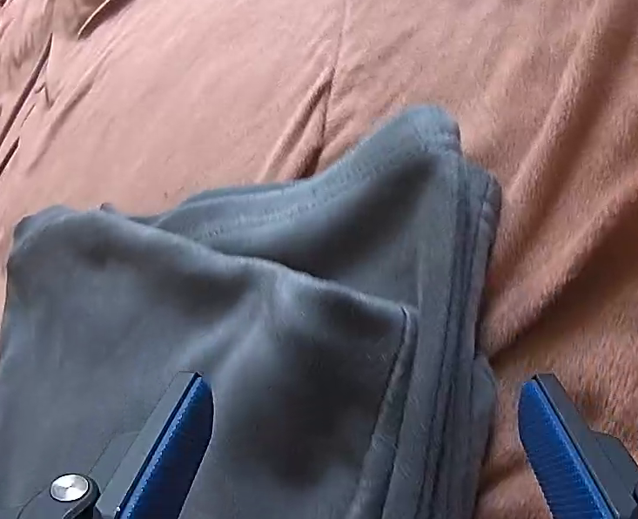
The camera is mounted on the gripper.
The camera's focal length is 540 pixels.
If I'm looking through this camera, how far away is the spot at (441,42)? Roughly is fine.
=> 25 centimetres
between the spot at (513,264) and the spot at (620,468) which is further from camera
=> the spot at (513,264)
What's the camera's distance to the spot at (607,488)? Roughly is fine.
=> 7 centimetres
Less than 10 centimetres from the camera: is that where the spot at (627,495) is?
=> yes
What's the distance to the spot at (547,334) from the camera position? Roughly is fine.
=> 18 centimetres
